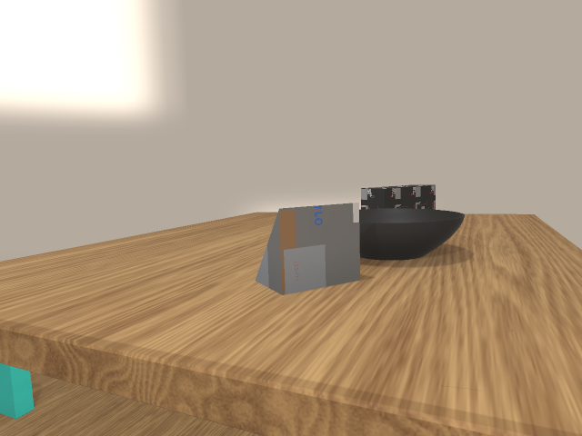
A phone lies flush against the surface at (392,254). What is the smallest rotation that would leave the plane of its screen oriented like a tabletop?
approx. 38 deg
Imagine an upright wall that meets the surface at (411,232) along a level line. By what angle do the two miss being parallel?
approx. 28 deg
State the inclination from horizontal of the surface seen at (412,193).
approx. 90 deg
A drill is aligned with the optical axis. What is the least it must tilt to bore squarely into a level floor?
approx. 84 deg
